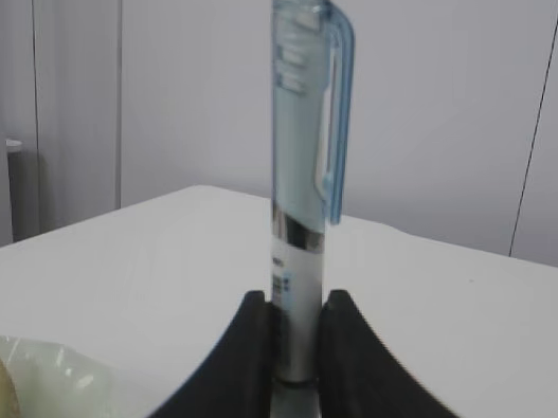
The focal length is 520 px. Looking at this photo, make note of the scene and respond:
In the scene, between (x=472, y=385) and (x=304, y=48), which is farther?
(x=472, y=385)

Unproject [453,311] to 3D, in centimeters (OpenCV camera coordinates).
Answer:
(20.7, 12.1, 61.3)

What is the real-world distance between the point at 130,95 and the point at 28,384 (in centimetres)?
86.2

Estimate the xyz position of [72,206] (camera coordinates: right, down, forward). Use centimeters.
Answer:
(-54.9, -0.6, 141.4)

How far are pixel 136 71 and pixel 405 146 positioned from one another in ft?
1.967

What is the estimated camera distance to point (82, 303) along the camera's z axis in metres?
0.583

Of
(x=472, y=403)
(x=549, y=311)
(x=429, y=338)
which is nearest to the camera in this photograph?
(x=472, y=403)

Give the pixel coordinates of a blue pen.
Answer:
(303, 164)

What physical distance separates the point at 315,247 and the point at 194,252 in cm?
64.5

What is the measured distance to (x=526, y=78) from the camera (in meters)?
0.839

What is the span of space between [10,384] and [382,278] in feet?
1.493

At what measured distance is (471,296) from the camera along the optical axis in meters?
0.652

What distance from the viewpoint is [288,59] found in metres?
0.095

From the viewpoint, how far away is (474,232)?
0.935m

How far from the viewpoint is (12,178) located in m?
1.580

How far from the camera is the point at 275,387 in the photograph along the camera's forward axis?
0.390ft

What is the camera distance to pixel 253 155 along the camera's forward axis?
1.068 meters

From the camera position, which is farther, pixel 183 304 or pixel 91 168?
pixel 91 168
